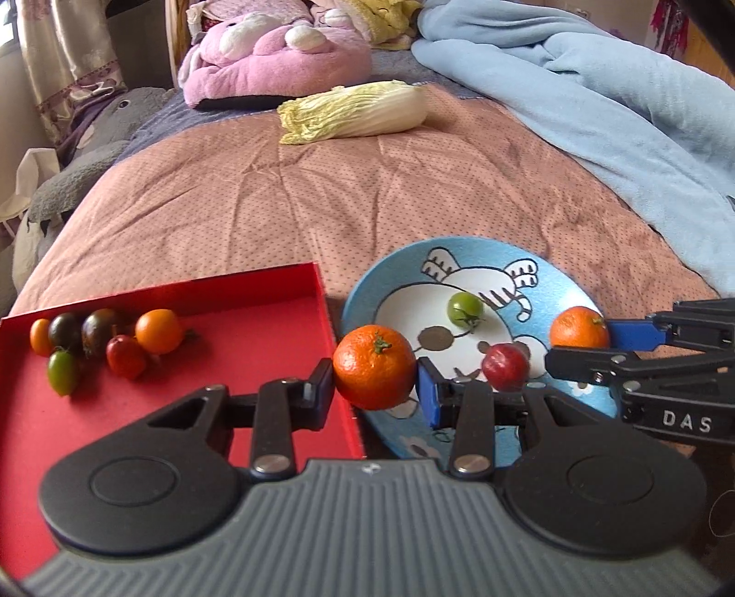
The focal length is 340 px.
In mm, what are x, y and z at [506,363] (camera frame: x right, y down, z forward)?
(83, 50, 197)

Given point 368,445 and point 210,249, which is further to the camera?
point 210,249

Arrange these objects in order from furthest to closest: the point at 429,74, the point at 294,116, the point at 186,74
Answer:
the point at 429,74, the point at 186,74, the point at 294,116

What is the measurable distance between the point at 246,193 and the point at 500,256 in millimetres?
270

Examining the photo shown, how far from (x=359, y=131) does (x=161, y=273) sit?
31.4 centimetres

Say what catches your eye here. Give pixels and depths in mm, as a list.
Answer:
- light blue blanket [611, 101]: 369 mm
- tangerine [373, 366]: 135 mm
- small red fruit [504, 366]: 197 mm
- blue cartoon plate [542, 271]: 264 mm
- red tray [257, 331]: 233 mm

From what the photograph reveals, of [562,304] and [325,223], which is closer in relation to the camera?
[562,304]

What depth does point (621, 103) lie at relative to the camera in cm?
40.1

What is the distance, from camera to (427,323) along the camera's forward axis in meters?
0.250

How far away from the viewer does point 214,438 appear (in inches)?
2.82

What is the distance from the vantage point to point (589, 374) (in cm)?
13.8

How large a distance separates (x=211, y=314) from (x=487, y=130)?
0.438 m

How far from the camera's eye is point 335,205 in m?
0.339

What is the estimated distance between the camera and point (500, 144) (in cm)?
43.2

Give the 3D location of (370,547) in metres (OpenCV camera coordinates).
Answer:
(0.000, 0.040, 0.041)

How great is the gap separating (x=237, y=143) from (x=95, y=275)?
10.76 inches

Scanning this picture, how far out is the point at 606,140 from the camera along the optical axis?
1.194 ft

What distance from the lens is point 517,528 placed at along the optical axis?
0.137 feet
